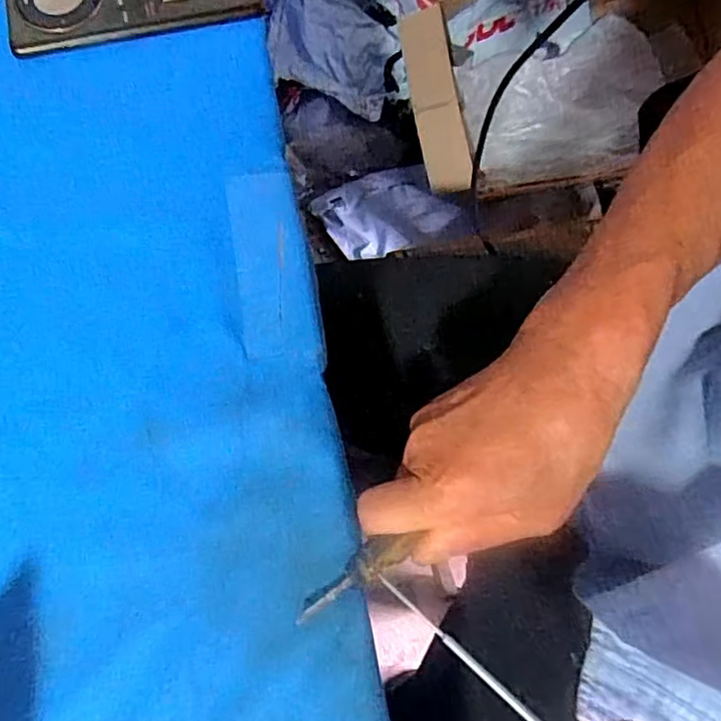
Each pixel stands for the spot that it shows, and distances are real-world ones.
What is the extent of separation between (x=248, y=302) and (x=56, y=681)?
0.685 ft

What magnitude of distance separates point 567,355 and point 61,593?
0.878 ft

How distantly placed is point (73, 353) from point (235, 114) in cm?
17.4

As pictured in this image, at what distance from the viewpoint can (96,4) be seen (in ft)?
1.15

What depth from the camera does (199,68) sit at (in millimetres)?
360

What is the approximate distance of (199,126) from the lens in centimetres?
35.2

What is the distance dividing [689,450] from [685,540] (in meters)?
0.05

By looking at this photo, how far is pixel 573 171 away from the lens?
97.3cm

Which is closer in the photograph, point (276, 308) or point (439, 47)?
point (276, 308)

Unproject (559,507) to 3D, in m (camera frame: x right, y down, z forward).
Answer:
(0.087, 0.066, 0.289)

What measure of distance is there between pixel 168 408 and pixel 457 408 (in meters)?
0.15

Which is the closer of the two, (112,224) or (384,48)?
(112,224)

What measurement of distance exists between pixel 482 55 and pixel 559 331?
0.78 meters

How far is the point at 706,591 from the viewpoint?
321 millimetres

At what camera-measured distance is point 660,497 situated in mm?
366

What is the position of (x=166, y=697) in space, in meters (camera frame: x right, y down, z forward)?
(-0.092, 0.156, 0.274)

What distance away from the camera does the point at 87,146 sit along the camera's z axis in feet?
1.12

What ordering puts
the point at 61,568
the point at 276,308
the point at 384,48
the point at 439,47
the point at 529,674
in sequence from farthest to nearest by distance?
the point at 384,48 > the point at 439,47 > the point at 529,674 > the point at 276,308 > the point at 61,568

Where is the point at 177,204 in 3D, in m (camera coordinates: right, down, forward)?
(-0.112, -0.094, 0.343)

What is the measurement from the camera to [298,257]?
0.34m

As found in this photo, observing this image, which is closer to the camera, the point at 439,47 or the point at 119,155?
the point at 119,155

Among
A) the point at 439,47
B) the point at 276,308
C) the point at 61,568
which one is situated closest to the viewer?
the point at 61,568

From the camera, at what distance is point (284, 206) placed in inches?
13.50
